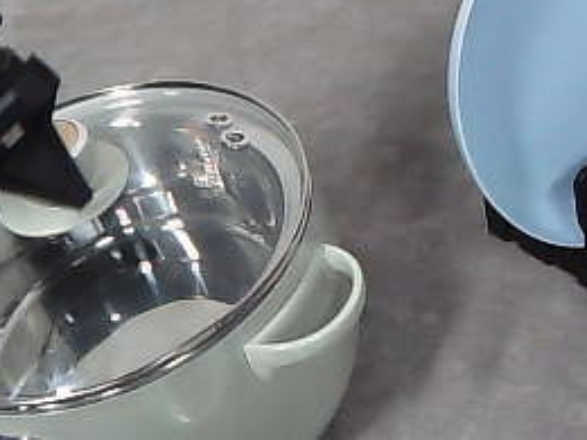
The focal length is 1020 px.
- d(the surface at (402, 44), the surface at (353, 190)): 17.4 centimetres.
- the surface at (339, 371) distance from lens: 51.4 centimetres.
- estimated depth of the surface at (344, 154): 74.3 centimetres.
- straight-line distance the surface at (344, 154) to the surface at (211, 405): 31.8 centimetres.
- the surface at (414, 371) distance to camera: 58.5 centimetres.
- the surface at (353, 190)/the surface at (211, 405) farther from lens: The surface at (353, 190).
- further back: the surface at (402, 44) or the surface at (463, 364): The surface at (402, 44).
